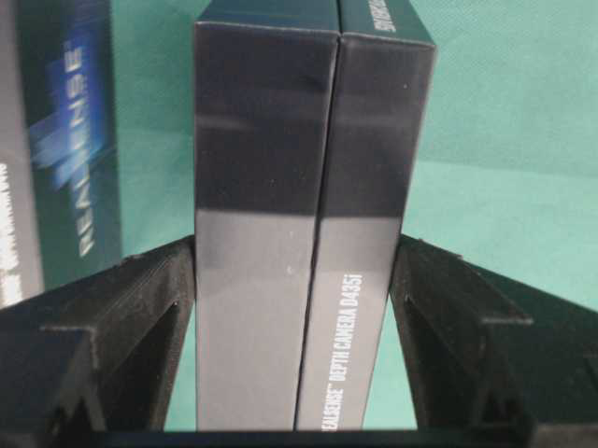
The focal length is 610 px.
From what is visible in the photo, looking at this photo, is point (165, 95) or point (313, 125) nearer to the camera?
point (313, 125)

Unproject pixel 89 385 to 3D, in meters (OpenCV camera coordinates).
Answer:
(-0.031, 0.023, 0.092)

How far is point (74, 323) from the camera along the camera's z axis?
0.096 m

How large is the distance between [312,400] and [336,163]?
0.232 feet

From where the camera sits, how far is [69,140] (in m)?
0.230

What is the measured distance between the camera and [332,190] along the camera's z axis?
133 millimetres

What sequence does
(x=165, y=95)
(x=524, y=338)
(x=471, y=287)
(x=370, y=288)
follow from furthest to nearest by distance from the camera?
(x=165, y=95), (x=370, y=288), (x=471, y=287), (x=524, y=338)

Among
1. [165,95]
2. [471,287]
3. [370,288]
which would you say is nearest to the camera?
[471,287]

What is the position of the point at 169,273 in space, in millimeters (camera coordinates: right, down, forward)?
(-27, 9, 127)

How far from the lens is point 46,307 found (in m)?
0.102

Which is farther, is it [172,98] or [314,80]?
[172,98]

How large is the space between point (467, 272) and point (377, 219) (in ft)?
0.085

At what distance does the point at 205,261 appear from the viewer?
14.2 cm

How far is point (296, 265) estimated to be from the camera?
0.143 meters

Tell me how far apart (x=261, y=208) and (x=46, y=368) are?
0.205ft

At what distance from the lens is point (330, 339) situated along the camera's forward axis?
6.14 inches

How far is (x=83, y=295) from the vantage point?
0.108 meters

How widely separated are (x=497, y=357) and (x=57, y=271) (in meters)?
0.182

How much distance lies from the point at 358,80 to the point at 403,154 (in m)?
0.020

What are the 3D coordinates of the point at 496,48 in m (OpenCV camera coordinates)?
(0.086, -0.079, 0.261)

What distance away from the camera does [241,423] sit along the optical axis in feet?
0.555

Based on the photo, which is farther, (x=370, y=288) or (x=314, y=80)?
(x=370, y=288)

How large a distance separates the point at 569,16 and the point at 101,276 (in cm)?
22.7
